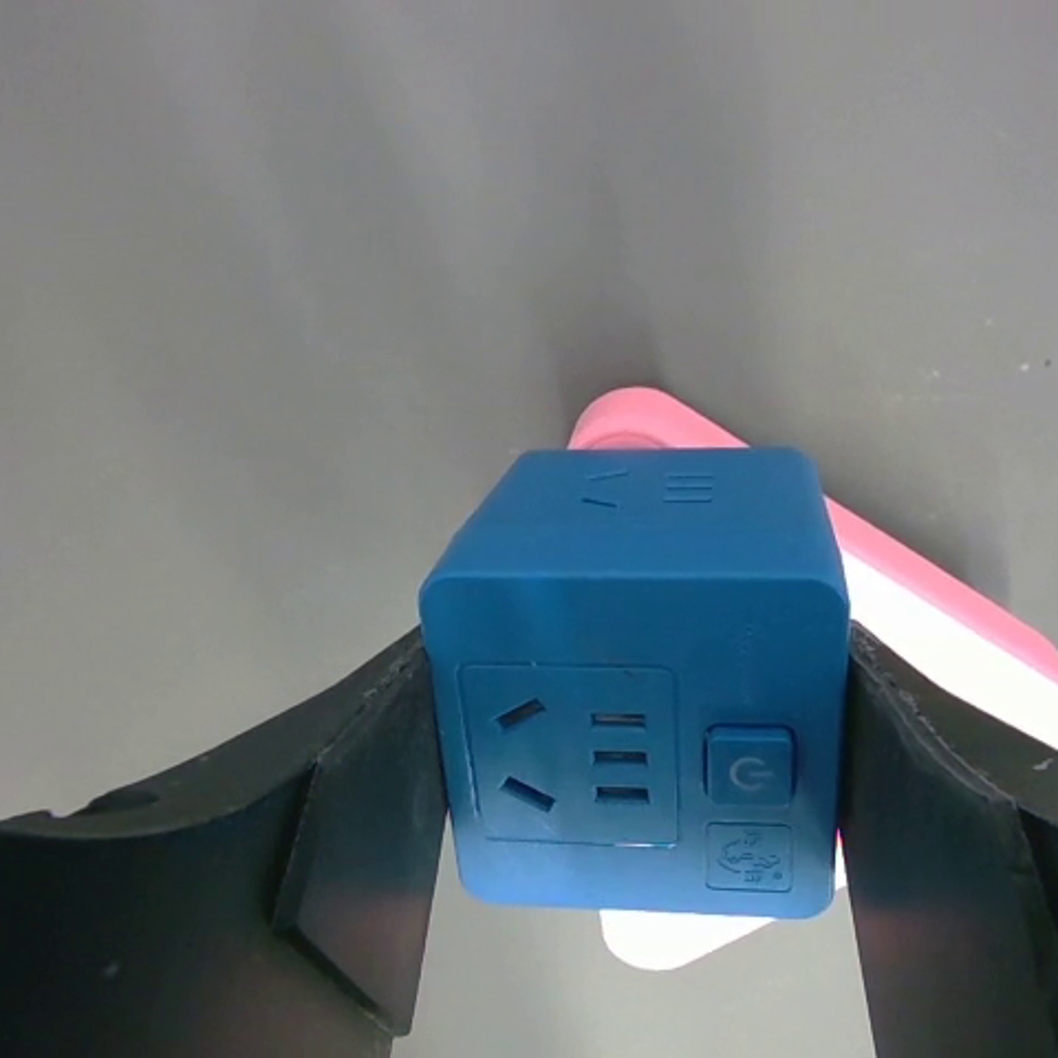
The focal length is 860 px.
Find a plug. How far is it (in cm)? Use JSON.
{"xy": [635, 611], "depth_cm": 11.4}
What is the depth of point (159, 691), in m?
0.21
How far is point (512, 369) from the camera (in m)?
0.19
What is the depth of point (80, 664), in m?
0.21
